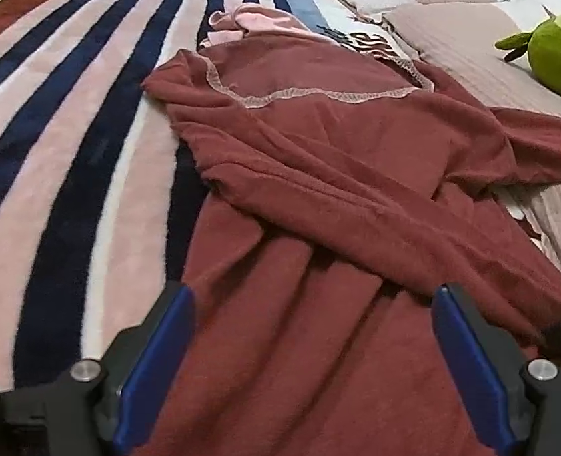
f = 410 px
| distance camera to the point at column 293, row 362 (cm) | 18.2 |
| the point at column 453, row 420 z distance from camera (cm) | 17.9 |
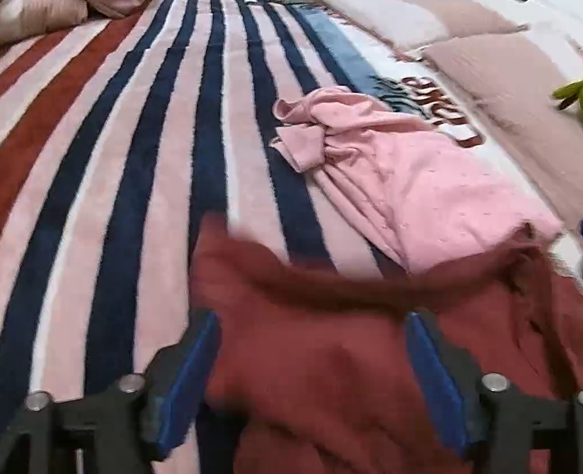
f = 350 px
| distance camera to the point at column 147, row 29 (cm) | 59.6 |
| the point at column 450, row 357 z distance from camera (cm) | 8.1 |
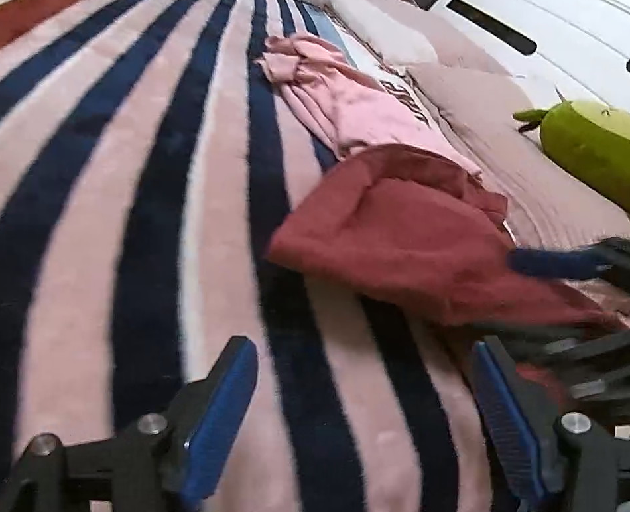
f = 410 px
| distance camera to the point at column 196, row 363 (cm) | 16.6 |
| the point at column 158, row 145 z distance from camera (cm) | 25.9 |
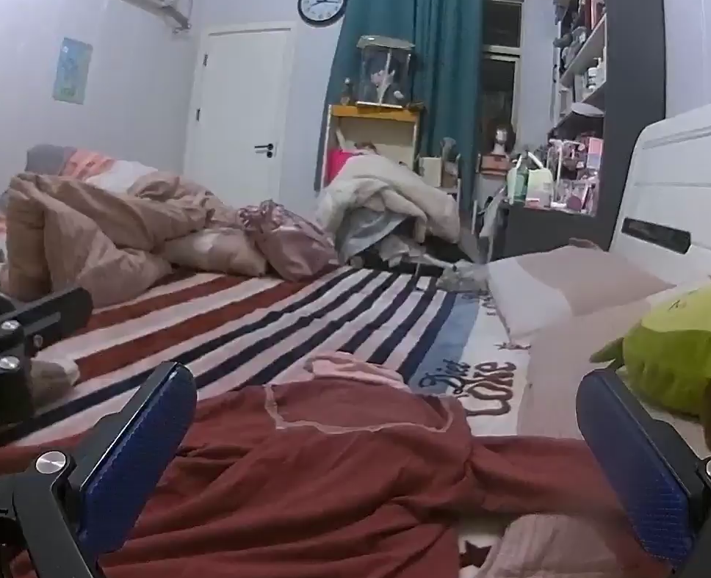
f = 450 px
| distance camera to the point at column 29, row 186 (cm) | 72.3 |
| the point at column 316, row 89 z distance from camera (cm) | 322.5 |
